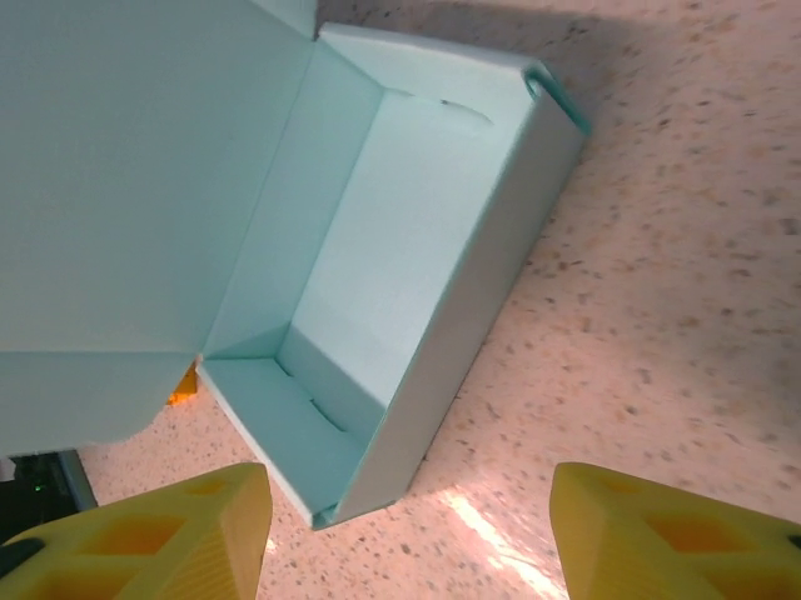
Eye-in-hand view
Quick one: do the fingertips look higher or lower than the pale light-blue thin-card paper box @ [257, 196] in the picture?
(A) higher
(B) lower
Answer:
B
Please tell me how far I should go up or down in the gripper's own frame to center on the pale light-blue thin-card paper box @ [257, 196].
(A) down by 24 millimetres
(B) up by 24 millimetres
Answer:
B
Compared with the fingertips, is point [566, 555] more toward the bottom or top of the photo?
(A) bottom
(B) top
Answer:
A
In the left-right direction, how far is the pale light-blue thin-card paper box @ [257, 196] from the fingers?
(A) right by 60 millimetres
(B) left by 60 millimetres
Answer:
B
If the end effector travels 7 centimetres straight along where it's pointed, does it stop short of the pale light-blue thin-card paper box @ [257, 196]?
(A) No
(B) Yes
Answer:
B
